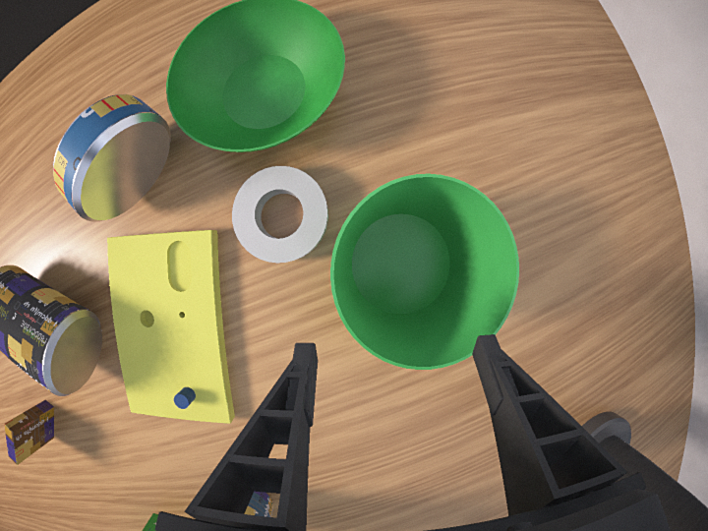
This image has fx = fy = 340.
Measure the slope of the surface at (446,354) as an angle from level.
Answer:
About 86°.
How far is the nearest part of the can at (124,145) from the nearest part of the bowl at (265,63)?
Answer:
About 0.7 centimetres.
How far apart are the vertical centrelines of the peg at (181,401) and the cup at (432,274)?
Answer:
About 18.6 centimetres.
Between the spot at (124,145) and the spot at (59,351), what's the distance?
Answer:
About 14.9 centimetres.
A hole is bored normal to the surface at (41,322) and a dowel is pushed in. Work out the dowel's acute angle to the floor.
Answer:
About 44°.
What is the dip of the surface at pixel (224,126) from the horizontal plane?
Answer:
About 46°.
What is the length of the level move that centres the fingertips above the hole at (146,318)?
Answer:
About 16.5 centimetres.
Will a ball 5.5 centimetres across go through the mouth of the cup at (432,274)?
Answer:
Yes.
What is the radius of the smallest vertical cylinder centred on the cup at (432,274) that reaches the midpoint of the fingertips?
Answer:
About 3.2 centimetres.
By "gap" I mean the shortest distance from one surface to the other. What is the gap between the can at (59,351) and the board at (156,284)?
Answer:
About 1.6 centimetres.
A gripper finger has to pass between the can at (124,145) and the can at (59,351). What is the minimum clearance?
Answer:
About 6.8 centimetres.
